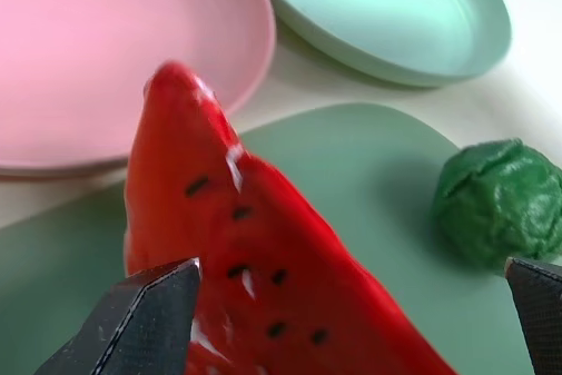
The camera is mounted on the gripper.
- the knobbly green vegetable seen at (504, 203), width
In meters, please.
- about 0.058 meters
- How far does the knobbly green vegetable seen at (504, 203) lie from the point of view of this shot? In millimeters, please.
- about 171 millimeters
